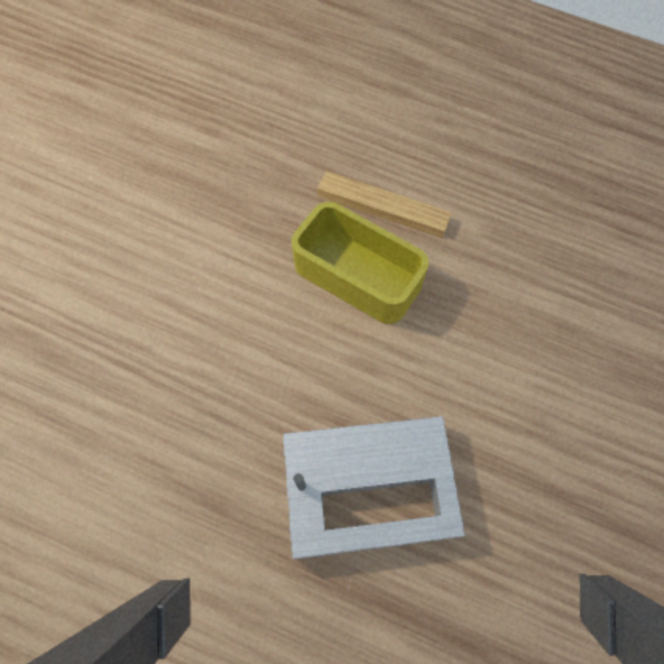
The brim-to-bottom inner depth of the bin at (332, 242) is 2.4 cm.
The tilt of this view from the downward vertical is 25°.
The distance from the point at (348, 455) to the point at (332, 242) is 15.2 cm.
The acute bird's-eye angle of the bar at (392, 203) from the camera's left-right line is 22°.
